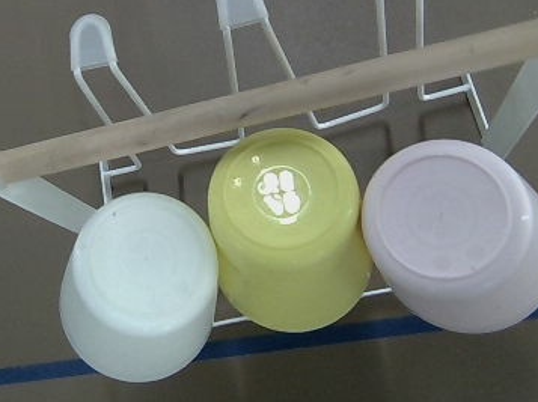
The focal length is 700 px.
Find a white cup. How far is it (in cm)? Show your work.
Position in the image: (460, 234)
Edge pixels: (385, 162), (532, 309)
Apparent span = sqrt((532 - 385)^2 + (309 - 162)^2) = 208 px
Physical span ≈ 7.7 cm
Depth = focal length * physical span / apparent span = 700 * 7.7 / 208 = 25.9 cm
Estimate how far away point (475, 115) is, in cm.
40.6
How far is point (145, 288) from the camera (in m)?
0.262
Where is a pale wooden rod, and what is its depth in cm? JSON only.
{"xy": [514, 44], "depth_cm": 24.1}
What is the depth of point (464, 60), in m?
0.245
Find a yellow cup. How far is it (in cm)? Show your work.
Position in the image: (282, 194)
Edge pixels: (215, 242), (358, 218)
Apparent span = sqrt((358 - 215)^2 + (242 - 218)^2) = 145 px
Physical span ≈ 5.3 cm
Depth = focal length * physical span / apparent span = 700 * 5.3 / 145 = 25.6 cm
